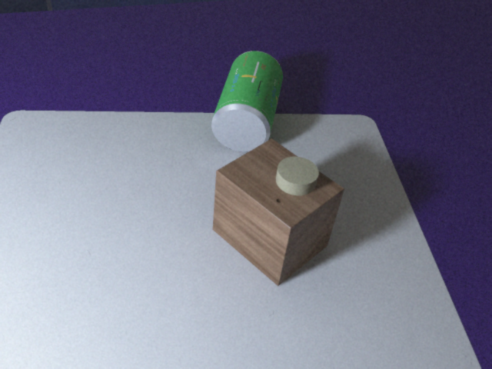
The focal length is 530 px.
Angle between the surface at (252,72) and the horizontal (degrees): 1°
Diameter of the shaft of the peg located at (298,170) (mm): 36 millimeters
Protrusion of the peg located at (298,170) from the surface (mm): 13 millimeters
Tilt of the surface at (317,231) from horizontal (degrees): 90°
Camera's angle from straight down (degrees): 46°
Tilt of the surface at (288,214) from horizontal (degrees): 0°
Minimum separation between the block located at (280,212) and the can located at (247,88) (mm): 61 millimeters
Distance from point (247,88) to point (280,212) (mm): 198 millimeters
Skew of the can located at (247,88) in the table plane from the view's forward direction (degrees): 5°
